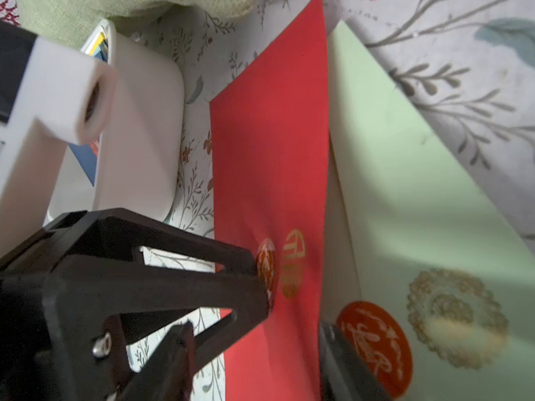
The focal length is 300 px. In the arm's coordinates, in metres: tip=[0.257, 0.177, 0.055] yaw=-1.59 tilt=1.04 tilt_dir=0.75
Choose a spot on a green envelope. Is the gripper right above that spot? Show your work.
Green envelope: pixel (517, 376)
Spot straight below the gripper: (312, 328)
Gap right in the image ≈ 0.057 m
Gap up in the image ≈ -0.003 m
Image right, in the arm's axes = (cos(yaw), sin(yaw)) = (cos(-1.59), sin(-1.59)) = (-0.019, -1.000)
Image up, in the arm's axes = (-sin(yaw), cos(yaw)) = (1.000, -0.019)
Move = gap right · image right + gap up · image up = 0.057 · (-0.019, -1.000) + (-0.003) · (1.000, -0.019) = (-0.004, -0.057) m
Target = tip + move = (0.257, 0.177) + (-0.004, -0.057) = (0.253, 0.120) m
Length of the move = √((-0.004)² + (-0.057)²) = 0.057 m
Lined up (within 0.02 m)? 0.057 ≥ 0.02, so no
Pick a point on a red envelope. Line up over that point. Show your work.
Red envelope: pixel (269, 111)
Spot straight below the gripper: (312, 328)
Gap right in the image ≈ -0.031 m
Gap up in the image ≈ 0.094 m
Image right, in the arm's axes = (cos(yaw), sin(yaw)) = (cos(-1.59), sin(-1.59)) = (-0.019, -1.000)
Image up, in the arm's axes = (-sin(yaw), cos(yaw)) = (1.000, -0.019)
Move = gap right · image right + gap up · image up = -0.031 · (-0.019, -1.000) + 0.094 · (1.000, -0.019) = (0.095, 0.029) m
Target = tip + move = (0.257, 0.177) + (0.095, 0.029) = (0.352, 0.206) m
Length of the move = √(0.095² + 0.029²) = 0.099 m
Lined up before the move (within 0.02 m)? 0.099 ≥ 0.02, so no
